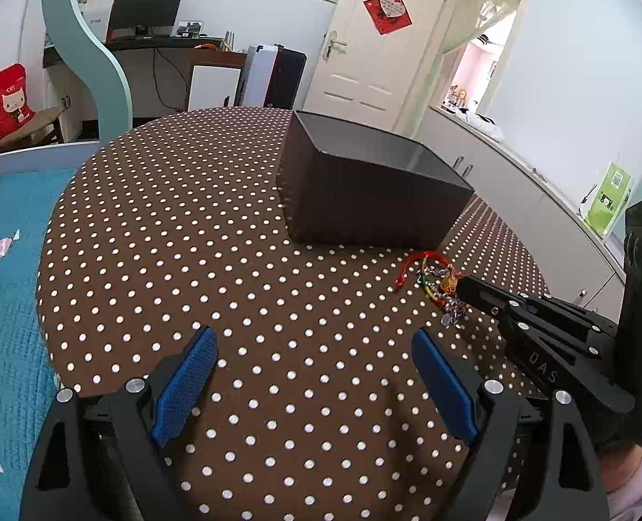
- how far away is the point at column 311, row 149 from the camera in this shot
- about 16cm
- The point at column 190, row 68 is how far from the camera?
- about 109cm
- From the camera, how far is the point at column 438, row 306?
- about 19cm
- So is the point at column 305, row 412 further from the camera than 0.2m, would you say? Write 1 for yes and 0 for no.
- 0
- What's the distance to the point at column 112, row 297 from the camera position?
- about 12cm
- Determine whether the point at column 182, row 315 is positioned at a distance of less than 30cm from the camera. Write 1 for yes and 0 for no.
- 1
